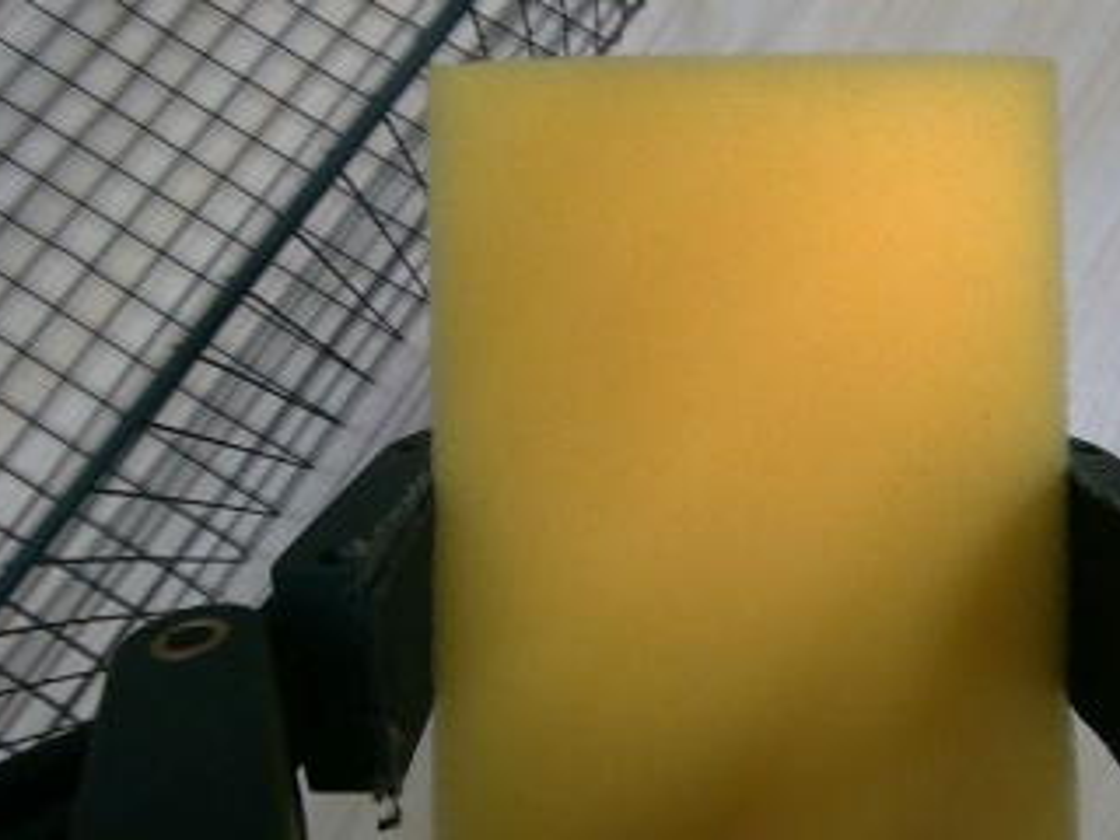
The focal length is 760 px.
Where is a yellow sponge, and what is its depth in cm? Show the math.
Location: (743, 456)
Opposite edges: (434, 453), (1061, 446)
Size in pixels = √((1061 − 434)² + (453 − 446)²) = 627 px
Actual size ≈ 6.3 cm
Depth = focal length × actual size / size in pixels = 760 × 6.3 / 627 = 7.6 cm
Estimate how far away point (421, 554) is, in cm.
7.5
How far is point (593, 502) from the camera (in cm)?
7.3
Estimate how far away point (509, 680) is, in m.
0.074
